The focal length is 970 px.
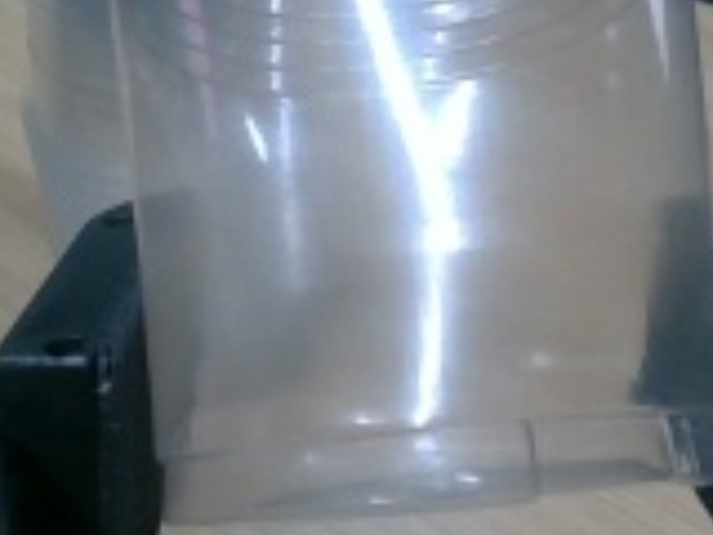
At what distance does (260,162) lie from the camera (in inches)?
2.79

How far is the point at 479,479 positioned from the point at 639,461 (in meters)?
0.013

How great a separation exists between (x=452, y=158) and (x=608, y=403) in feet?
0.070

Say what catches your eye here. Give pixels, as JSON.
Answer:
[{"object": "single clear plastic cup", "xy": [398, 95]}]

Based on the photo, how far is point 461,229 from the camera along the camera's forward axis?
0.232ft

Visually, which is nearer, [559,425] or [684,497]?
[559,425]

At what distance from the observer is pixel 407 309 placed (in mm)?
70

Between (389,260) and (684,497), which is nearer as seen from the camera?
(389,260)

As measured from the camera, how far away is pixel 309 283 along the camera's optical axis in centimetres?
7.0

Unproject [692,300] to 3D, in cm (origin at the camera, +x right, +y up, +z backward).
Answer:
(2.6, -0.3, -7.7)

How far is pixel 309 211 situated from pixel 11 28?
0.426 metres

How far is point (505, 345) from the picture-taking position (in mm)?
71

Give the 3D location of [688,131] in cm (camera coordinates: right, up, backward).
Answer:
(2.7, 1.1, -7.9)

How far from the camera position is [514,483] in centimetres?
7.1

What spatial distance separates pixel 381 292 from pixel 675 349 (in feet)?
0.078

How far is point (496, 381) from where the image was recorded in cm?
7.0

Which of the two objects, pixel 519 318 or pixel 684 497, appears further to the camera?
pixel 684 497

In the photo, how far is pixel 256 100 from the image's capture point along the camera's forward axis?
0.231 ft
